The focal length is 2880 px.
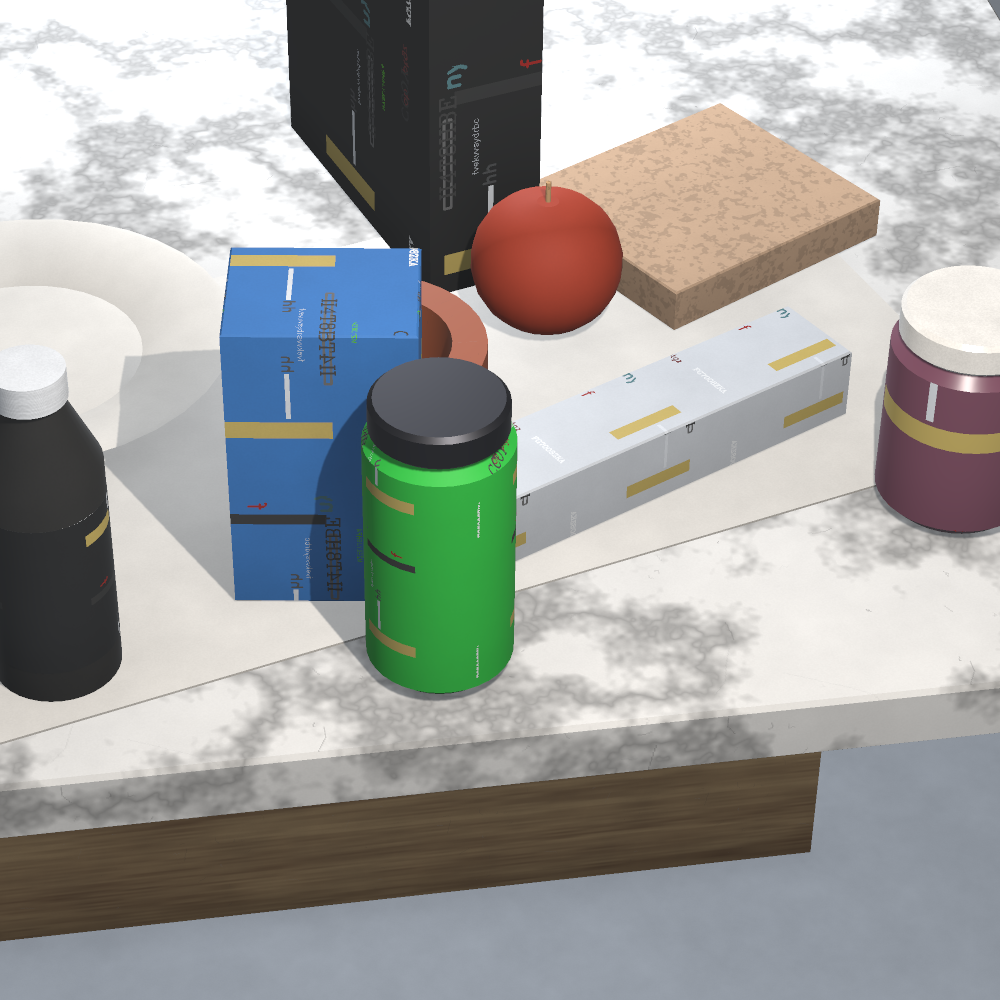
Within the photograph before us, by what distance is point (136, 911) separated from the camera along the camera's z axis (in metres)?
2.204

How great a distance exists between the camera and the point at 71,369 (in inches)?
51.89

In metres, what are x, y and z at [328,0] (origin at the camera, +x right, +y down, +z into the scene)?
(-0.083, -0.241, 1.391)

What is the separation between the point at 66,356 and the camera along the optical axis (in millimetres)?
1326

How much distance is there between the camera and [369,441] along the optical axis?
109.8cm

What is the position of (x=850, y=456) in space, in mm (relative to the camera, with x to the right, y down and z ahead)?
(155, -19, 1280)

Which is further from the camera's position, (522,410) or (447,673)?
(522,410)

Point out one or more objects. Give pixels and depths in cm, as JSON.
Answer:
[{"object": "jar", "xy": [439, 524], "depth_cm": 109.2}, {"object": "bottle", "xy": [52, 537], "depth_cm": 109.7}]

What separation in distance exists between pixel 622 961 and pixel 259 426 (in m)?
1.132

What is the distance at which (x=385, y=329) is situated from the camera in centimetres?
111.8

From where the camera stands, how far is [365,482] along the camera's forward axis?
43.50 inches

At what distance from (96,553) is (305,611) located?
4.36 inches

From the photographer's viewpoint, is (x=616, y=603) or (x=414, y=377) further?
(x=616, y=603)

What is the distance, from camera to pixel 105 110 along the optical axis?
150.7cm

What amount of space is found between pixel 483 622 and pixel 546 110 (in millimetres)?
458

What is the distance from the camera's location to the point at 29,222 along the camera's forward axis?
139.5 cm

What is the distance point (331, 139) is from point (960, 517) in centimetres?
40.0

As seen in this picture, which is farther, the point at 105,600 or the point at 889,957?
the point at 889,957
